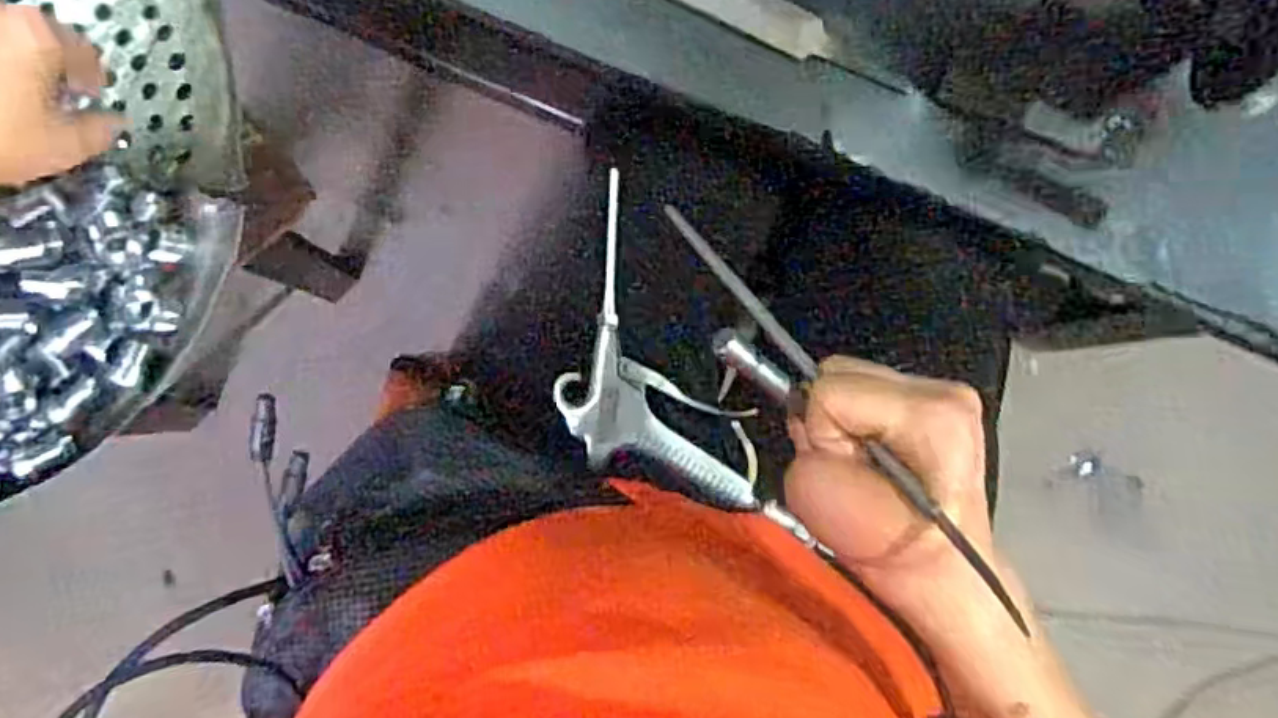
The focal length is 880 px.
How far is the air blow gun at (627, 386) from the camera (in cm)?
49.3
